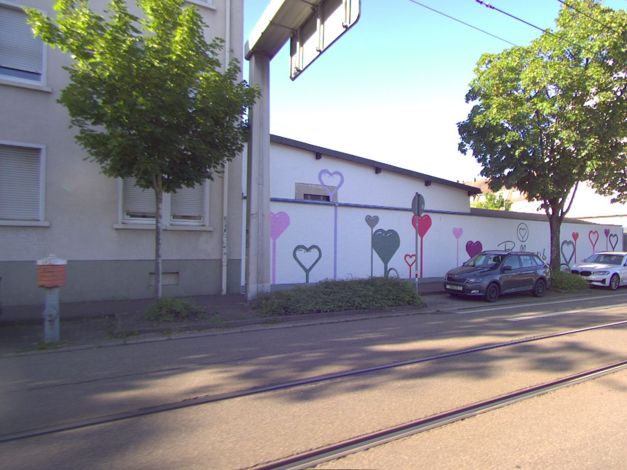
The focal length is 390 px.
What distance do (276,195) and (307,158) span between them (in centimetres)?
171

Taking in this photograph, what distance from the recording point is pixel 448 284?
11.9m

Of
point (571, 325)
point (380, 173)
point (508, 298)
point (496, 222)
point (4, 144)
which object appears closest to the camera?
point (571, 325)

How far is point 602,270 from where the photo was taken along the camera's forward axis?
14.8 metres

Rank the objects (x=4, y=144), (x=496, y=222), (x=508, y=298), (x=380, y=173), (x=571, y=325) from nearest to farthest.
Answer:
1. (x=571, y=325)
2. (x=4, y=144)
3. (x=508, y=298)
4. (x=380, y=173)
5. (x=496, y=222)

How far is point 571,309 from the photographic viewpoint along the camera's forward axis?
8940 mm

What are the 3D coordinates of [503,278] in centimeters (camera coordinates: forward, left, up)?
(1179, -602, -133)

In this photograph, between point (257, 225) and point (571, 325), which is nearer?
point (571, 325)

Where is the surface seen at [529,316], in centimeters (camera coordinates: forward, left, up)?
(804, -468, -170)

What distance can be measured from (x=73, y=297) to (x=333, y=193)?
319 inches

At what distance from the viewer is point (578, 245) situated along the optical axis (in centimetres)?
2011

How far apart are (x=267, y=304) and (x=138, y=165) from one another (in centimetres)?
380

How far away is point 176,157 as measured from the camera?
8650 mm

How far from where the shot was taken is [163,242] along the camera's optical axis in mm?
10824

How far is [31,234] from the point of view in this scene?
9.56m

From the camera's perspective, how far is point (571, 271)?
1454 cm

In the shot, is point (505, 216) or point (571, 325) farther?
point (505, 216)

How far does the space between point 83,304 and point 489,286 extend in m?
10.9

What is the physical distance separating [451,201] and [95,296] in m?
13.3

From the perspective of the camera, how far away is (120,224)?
406 inches

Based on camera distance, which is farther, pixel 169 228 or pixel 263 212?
pixel 169 228

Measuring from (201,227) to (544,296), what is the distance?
36.5 feet

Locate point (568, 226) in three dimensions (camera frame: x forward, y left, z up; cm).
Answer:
(1970, -1362, 45)
